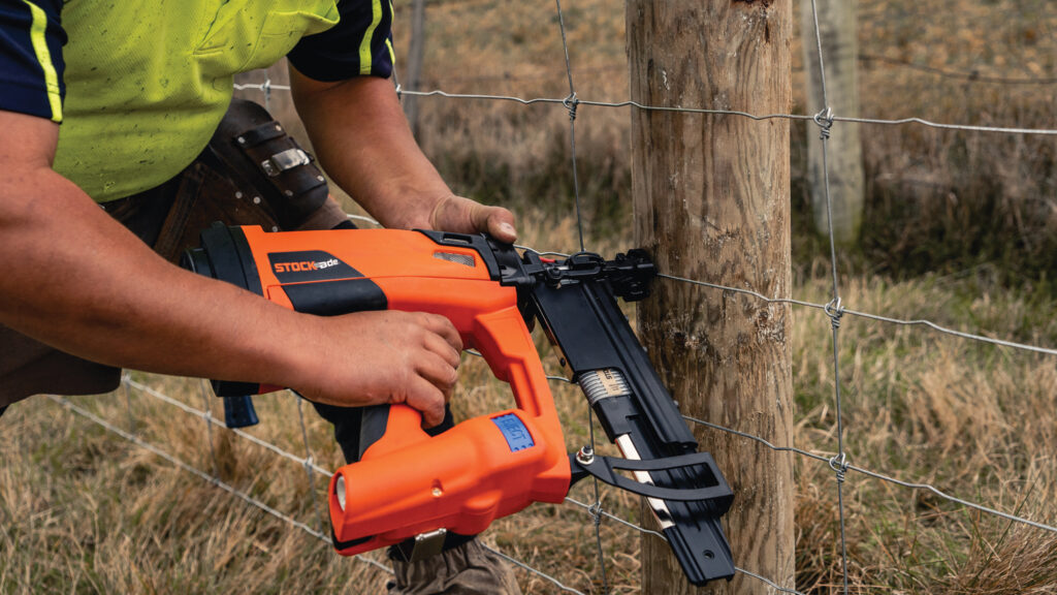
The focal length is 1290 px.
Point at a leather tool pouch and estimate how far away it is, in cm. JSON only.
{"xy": [269, 163], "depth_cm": 107.3}
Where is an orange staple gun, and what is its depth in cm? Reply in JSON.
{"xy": [501, 335], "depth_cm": 91.7}
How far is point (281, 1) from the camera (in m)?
0.930
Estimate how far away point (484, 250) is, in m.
0.929
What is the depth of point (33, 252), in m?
0.733
